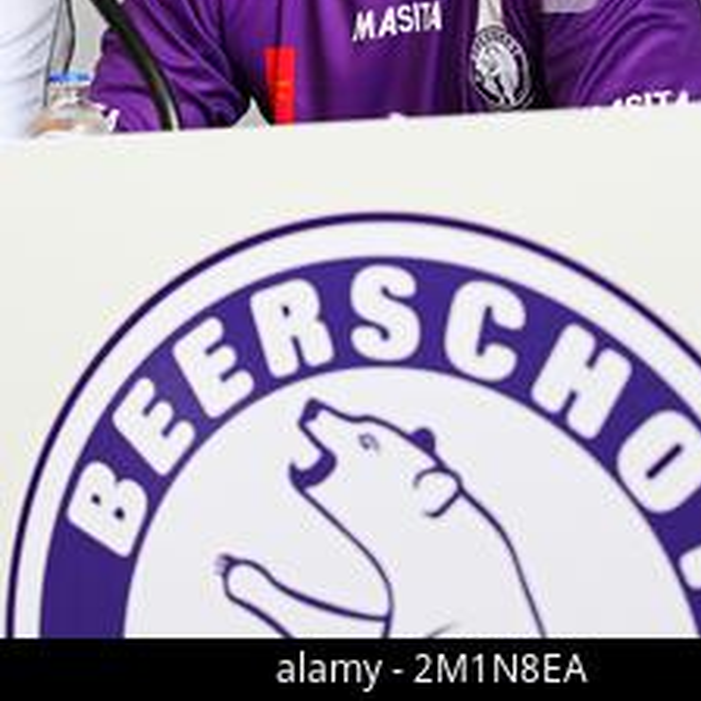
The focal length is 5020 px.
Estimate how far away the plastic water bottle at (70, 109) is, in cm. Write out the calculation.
Edges: (34, 123), (117, 123)
Physical size: about 5.5 cm
Apparent size = 117 - 34 = 83 px
Depth = focal length * physical size / apparent size = 5020 * 5.5 / 83 = 332.7 cm
